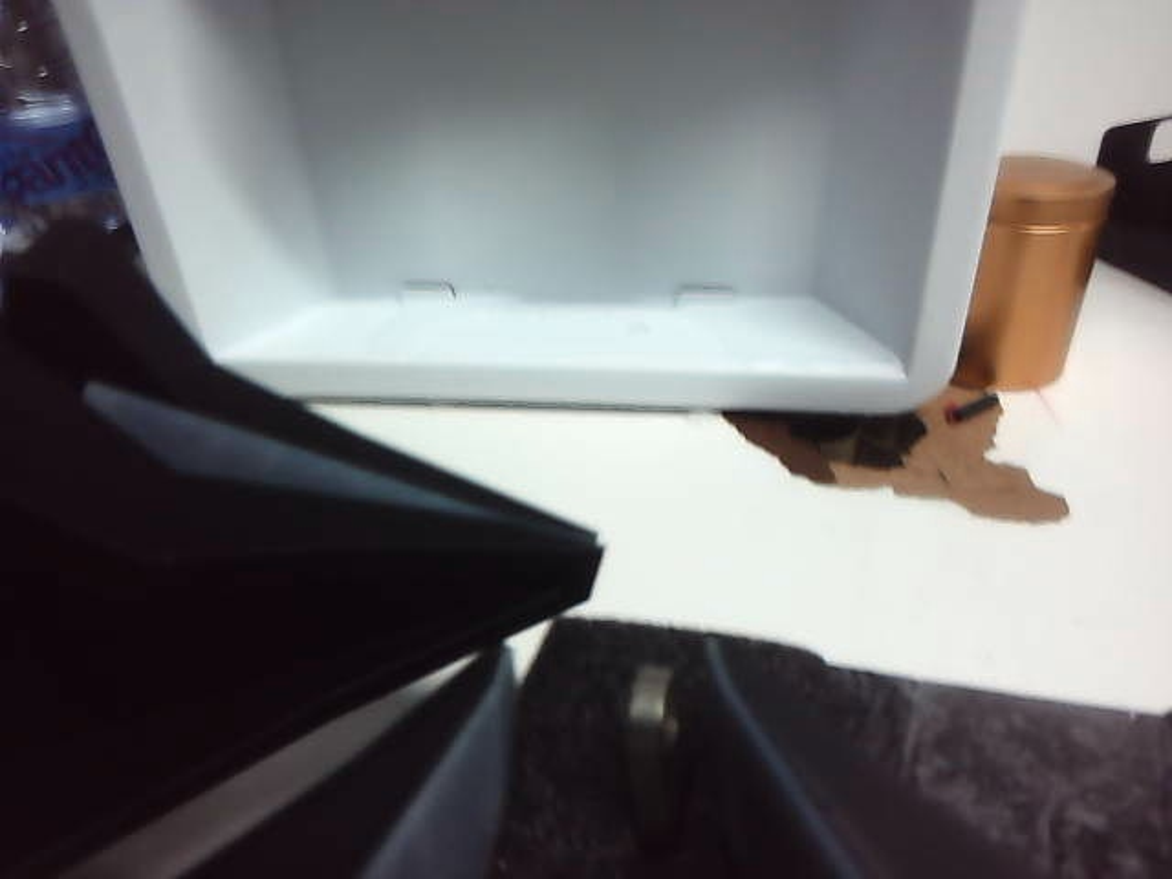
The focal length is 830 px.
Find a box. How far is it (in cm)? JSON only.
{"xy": [592, 202], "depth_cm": 26.6}
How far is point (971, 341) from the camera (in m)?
0.27
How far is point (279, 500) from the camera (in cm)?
9.4
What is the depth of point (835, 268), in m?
0.26
